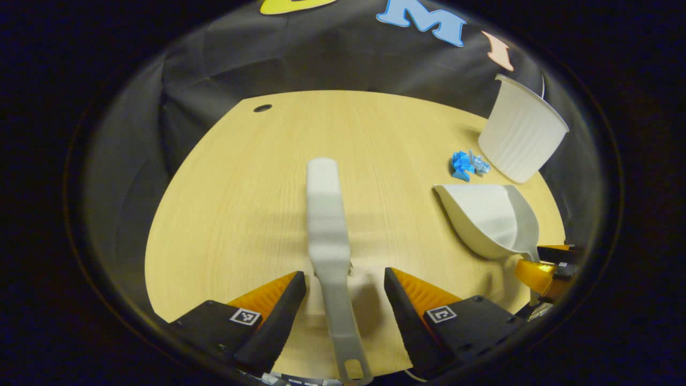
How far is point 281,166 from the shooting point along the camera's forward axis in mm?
263

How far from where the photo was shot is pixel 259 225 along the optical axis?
7.85 inches

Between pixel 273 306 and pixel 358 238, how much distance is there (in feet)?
0.45

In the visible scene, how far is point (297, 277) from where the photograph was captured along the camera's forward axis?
0.418ft

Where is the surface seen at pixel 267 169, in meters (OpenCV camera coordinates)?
(-0.122, -0.050, 0.258)

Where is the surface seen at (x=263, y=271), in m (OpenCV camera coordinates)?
(-0.091, 0.097, 0.165)

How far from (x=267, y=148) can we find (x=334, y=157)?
0.13 meters

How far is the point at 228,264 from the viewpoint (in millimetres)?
163

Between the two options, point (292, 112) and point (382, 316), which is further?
point (292, 112)

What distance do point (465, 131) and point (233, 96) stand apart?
0.81 meters

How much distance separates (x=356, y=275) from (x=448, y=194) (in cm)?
17.4

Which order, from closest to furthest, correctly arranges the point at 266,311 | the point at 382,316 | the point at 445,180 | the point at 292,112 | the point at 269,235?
the point at 266,311, the point at 382,316, the point at 269,235, the point at 445,180, the point at 292,112

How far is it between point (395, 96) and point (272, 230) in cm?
59.6

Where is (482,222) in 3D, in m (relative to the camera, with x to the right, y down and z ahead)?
(0.195, 0.041, 0.178)

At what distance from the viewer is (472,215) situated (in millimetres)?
186

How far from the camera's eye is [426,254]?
0.19 m

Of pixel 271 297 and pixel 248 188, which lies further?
pixel 248 188

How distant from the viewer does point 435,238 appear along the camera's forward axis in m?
0.20

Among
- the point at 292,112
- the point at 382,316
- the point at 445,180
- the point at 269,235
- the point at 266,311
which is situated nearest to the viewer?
the point at 266,311

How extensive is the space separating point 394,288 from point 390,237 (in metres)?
0.10

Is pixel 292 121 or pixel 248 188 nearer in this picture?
pixel 248 188

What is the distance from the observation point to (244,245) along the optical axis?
18.1 centimetres

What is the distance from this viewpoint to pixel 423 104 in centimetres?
47.0
